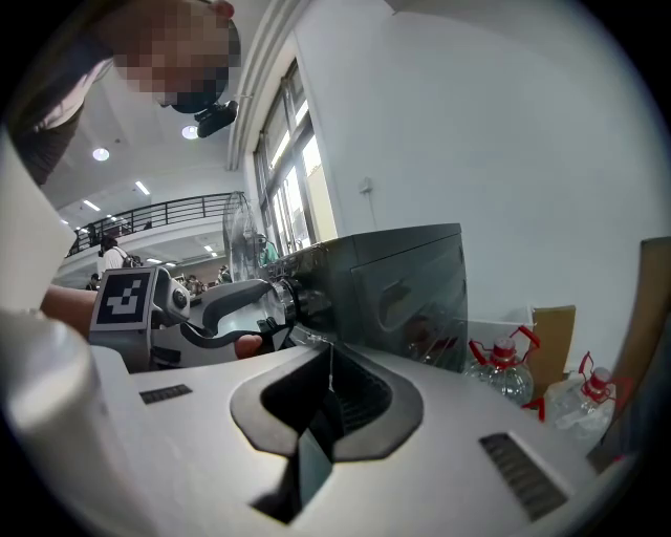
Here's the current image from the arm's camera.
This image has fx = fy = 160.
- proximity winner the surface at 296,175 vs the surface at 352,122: surface at 352,122
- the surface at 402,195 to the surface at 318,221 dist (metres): 1.43
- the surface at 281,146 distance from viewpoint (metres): 2.49
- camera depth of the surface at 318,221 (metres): 2.05
